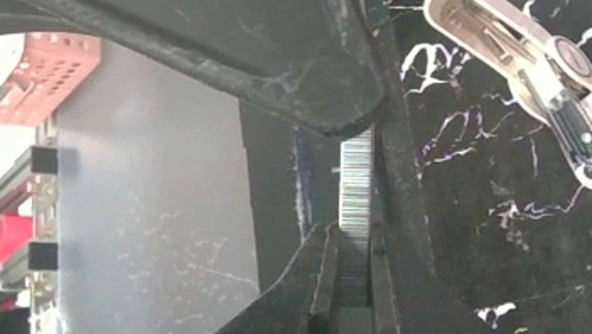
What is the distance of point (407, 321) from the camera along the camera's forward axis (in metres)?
0.093

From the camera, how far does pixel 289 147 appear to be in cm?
47.7

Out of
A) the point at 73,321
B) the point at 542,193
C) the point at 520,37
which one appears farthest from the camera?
the point at 73,321

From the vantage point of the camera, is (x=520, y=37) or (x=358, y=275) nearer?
(x=358, y=275)

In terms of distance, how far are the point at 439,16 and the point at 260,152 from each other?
9.21 inches

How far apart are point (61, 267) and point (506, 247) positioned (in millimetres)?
584

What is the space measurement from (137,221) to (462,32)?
432 mm

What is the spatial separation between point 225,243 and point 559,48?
305 millimetres

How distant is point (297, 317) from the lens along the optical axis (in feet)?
0.321

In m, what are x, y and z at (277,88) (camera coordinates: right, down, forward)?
(-0.003, -0.013, 0.118)

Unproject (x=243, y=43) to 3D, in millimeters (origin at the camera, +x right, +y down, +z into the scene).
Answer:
(-8, -20, 115)

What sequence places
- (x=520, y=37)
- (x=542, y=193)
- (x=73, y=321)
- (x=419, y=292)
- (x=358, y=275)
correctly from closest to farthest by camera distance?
(x=419, y=292) < (x=358, y=275) < (x=520, y=37) < (x=542, y=193) < (x=73, y=321)

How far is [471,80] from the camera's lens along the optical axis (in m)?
0.357

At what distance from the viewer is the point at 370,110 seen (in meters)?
0.120

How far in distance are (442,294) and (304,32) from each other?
4.5 centimetres

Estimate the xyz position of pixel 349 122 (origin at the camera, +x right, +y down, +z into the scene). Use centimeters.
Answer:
(0.9, -0.7, 12.0)

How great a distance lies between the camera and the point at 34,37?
73.1 centimetres

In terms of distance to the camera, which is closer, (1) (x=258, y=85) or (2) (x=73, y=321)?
(1) (x=258, y=85)

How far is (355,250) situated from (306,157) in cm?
33.0

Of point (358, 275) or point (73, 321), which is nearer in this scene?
point (358, 275)

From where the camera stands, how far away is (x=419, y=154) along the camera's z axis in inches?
15.09

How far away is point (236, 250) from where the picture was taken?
51.9cm

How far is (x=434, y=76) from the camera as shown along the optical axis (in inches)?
14.95
